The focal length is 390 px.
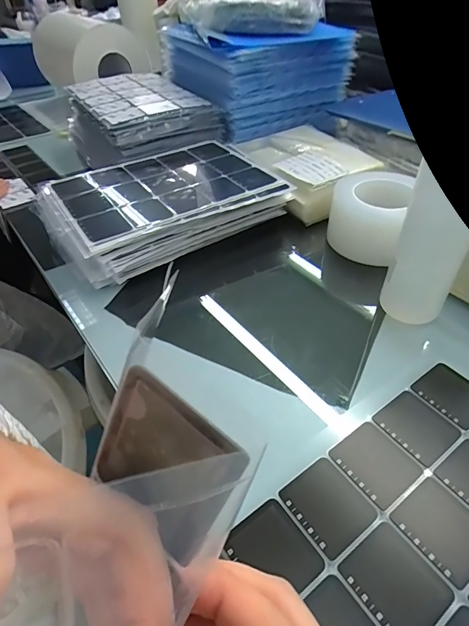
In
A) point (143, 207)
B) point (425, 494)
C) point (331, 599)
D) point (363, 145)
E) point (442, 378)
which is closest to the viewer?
point (331, 599)

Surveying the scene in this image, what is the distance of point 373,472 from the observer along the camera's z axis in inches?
11.82

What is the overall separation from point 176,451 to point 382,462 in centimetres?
23.8

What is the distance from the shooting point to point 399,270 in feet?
1.291

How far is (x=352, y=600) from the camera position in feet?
0.793

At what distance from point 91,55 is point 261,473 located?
0.875 meters

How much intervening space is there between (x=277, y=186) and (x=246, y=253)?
0.335ft

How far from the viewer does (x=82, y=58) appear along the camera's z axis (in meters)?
0.795

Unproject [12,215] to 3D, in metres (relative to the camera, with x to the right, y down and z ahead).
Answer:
(-0.359, -0.158, 0.625)

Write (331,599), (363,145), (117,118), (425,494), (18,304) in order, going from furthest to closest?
(18,304), (363,145), (117,118), (425,494), (331,599)

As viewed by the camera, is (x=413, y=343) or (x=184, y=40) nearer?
(x=413, y=343)

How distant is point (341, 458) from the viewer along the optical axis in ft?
1.010

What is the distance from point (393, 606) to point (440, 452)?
0.120m

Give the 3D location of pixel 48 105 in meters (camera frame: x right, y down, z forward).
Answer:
(-0.482, -0.536, 1.003)

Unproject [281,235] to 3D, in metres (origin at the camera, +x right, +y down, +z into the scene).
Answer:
(0.070, -0.115, 0.577)

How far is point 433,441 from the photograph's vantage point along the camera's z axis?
1.039 feet

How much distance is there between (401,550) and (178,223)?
0.382 m

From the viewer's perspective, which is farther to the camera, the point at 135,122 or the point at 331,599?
the point at 135,122

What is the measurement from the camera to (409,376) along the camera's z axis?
0.363 metres

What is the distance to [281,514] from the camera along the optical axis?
0.280 metres

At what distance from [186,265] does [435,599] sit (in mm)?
411

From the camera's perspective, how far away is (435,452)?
12.19 inches
